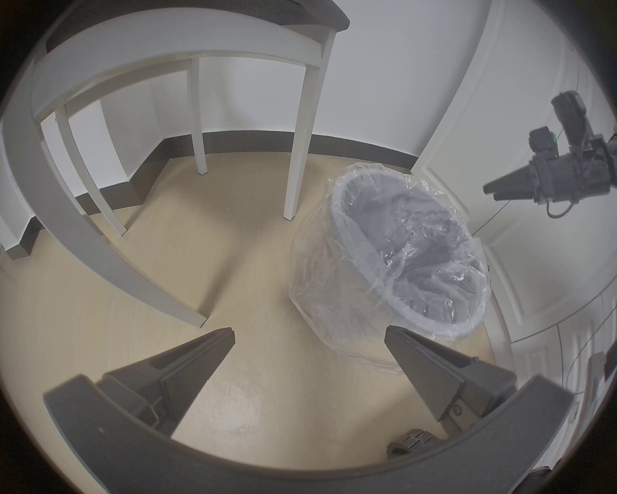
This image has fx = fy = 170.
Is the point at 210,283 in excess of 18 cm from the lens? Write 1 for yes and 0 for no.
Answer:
1
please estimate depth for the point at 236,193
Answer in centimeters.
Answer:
About 47.3 cm
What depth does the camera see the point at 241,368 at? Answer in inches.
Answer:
About 9.5 in
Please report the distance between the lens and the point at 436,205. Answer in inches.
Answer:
About 8.1 in
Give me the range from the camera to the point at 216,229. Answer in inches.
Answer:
About 15.2 in
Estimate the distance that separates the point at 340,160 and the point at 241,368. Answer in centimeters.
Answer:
About 84.7 cm
